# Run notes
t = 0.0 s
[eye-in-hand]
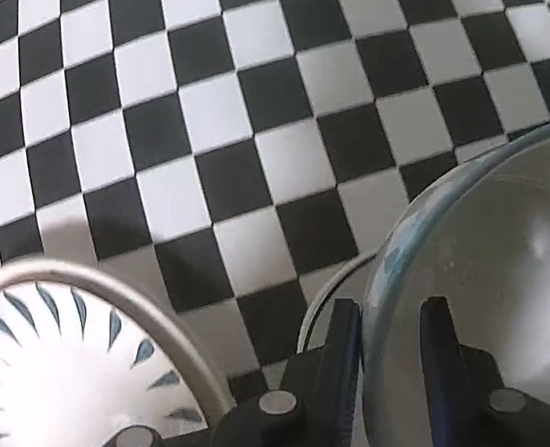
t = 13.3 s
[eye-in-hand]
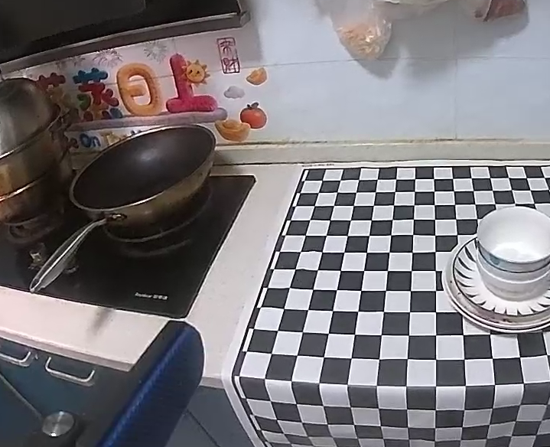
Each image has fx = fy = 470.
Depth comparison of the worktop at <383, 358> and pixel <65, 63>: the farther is pixel <65, 63>.
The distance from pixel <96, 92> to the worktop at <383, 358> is 968 millimetres.
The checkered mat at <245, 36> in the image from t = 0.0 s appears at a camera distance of 303 millimetres.
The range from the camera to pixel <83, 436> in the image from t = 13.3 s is 83 millimetres.
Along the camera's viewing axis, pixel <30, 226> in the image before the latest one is 302 millimetres out.
